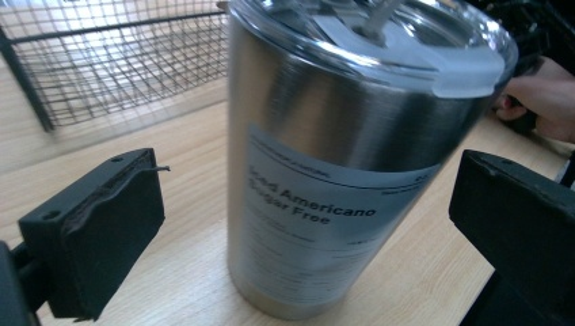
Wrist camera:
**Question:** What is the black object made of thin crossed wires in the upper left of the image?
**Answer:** It appears to be a wire mesh basket or rack.

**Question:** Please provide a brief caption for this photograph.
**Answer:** Labelled steel tumbler between gripper jaws

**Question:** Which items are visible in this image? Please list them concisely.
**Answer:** Tumbler, wire mesh basket, black gripper jaws, table, hand

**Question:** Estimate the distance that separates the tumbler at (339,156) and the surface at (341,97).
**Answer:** 0.7 inches.

